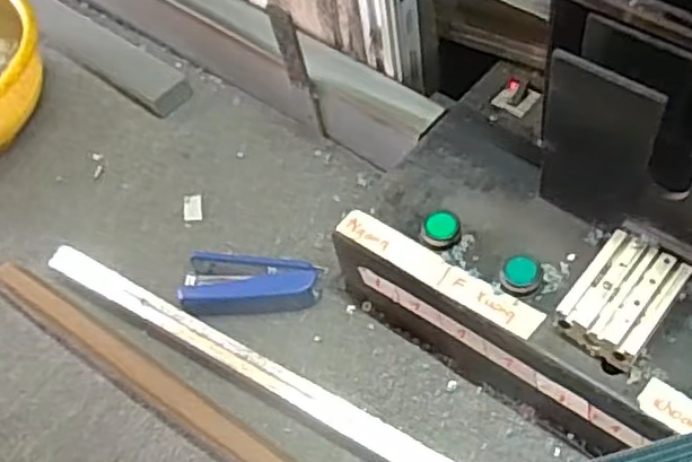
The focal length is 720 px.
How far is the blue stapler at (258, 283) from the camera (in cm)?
60.4
